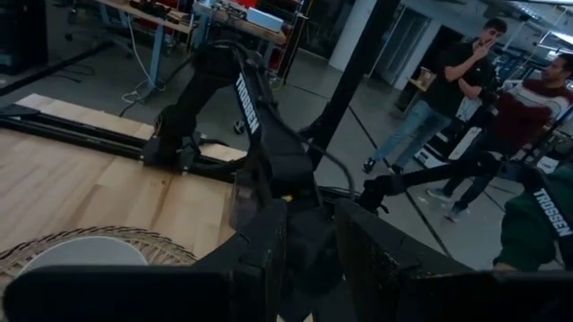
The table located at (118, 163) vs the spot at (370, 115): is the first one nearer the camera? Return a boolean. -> true
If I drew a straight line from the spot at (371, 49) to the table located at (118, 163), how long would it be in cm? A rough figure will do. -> around 65 centimetres
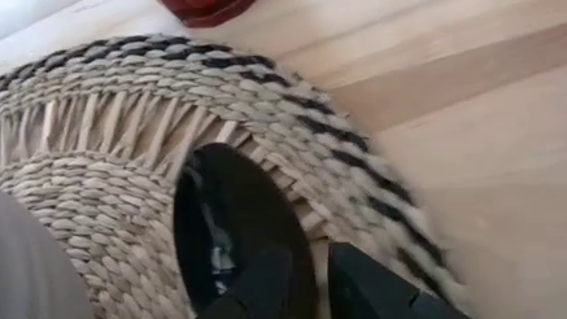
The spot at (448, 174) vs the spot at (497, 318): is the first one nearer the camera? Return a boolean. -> false
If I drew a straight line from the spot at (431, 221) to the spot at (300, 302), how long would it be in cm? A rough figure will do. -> around 4 centimetres
